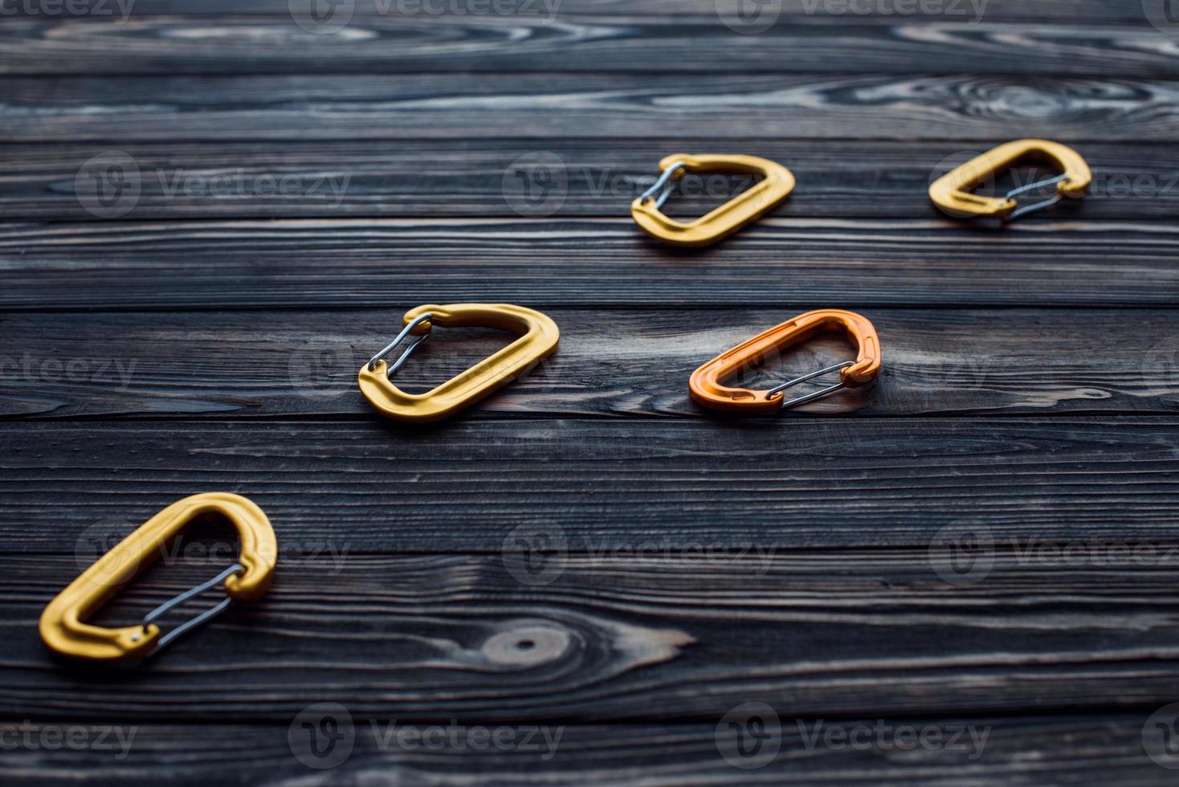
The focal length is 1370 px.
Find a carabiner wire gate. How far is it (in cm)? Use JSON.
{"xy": [193, 620], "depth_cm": 45.5}
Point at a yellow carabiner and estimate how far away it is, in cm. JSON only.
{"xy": [144, 554], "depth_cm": 46.5}
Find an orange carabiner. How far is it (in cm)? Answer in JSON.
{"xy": [782, 340], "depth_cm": 53.8}
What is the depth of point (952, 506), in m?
0.49
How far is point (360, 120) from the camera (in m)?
0.66
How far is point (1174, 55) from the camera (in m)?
0.71
